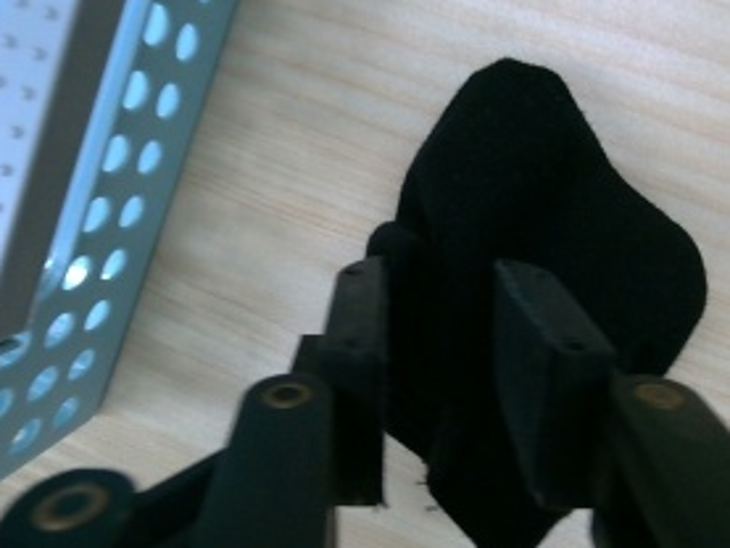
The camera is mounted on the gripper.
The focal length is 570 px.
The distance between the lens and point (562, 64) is 149 millimeters.
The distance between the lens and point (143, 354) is 179 millimeters.
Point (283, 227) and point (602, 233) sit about 87 millimeters from each other.
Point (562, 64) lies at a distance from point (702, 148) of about 43 millimeters.
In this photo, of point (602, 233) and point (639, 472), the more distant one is point (602, 233).
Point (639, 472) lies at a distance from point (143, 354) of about 153 millimeters.
